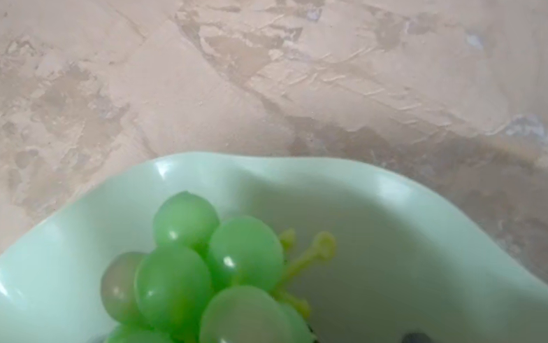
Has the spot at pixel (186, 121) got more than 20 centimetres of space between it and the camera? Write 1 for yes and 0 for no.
1

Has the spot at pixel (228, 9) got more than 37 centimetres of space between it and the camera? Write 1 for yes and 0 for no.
0

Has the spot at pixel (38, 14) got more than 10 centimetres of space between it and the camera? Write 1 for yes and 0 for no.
1

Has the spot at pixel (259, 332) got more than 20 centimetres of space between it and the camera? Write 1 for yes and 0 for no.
0

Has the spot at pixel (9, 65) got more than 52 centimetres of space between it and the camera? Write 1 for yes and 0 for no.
0

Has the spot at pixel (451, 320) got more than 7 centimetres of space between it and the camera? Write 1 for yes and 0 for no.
1

